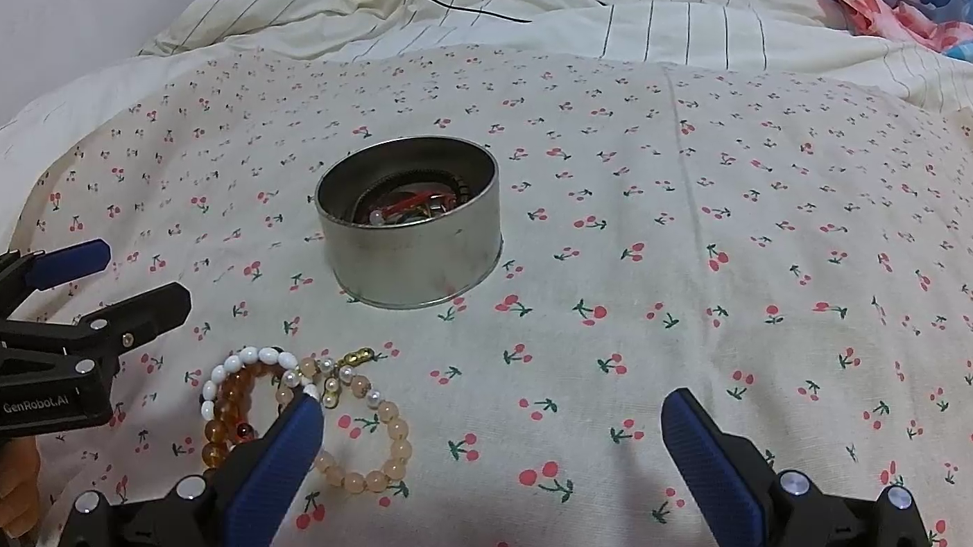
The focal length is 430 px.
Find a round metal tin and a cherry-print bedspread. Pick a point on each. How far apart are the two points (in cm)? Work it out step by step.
Round metal tin: pixel (413, 244), depth ≈ 17.9 cm
Cherry-print bedspread: pixel (698, 300), depth ≈ 17.4 cm
Offset in the image plane ≈ 12.7 cm
Depth offset = 17.9 − 17.4 = 0.5 cm
Straight-line distance = √(offset in the image plane² + depth offset²) = √(12.7² + 0.5²) = 12.7 cm
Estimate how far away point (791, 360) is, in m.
0.140
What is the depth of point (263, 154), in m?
0.311
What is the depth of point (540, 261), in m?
0.212
